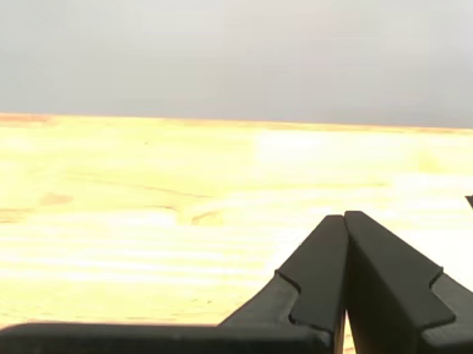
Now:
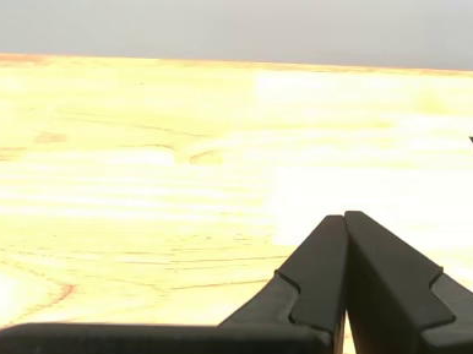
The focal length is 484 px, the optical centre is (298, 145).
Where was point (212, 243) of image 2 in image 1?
[213, 307]
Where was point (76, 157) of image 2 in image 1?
[80, 219]
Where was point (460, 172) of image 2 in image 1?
[456, 232]
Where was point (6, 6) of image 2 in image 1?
[14, 62]
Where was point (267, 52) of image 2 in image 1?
[267, 105]
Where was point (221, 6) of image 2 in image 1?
[222, 61]
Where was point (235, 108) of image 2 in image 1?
[236, 168]
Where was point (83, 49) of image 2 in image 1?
[87, 102]
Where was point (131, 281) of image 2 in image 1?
hidden
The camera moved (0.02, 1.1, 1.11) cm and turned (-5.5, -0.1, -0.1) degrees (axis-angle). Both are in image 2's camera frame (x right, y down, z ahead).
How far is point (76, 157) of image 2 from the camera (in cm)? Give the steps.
Same point in image 1: (80, 219)
Lens distortion: small
With the camera's turn undone = (80, 219) rotated by (5.5, 0.1, 0.1) degrees = (83, 172)
Shift in y = 172 - 157 = 15 px
Pixels from centre = 172 - 145 = 27 px
Depth = (focal length · move down - pixels from centre · move ahead) / shift = (484 · 1.1 - 27 · 1.11) / 15 = (532.4 - 29.97) / 15 = 502.43 / 15 = 33.5 cm
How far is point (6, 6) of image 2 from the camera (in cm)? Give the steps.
Same point in image 1: (14, 62)
Lens distortion: small
With the camera's turn undone = (14, 62) rotated by (5.5, 0.1, 0.1) degrees = (9, 13)
Shift in y = 13 - 6 = 7 px, too small to triangulate
Depth ≈ 94.6 cm
